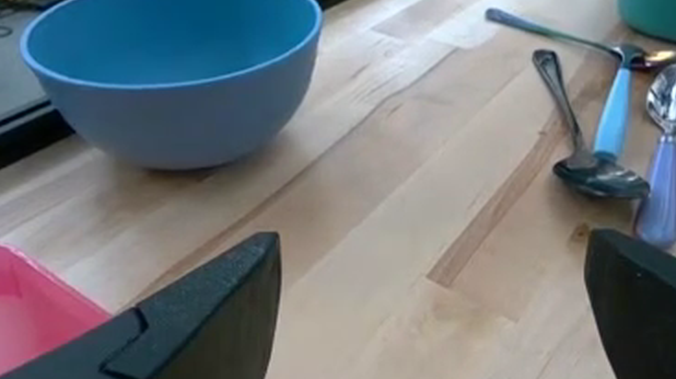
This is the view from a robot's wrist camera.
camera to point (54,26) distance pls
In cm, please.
32.3 centimetres
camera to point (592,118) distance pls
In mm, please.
360 millimetres
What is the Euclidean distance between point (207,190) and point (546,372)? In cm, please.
18.6 centimetres
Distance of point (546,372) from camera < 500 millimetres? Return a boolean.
true
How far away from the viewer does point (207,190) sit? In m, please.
0.316 metres
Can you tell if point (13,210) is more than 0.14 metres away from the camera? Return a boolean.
true
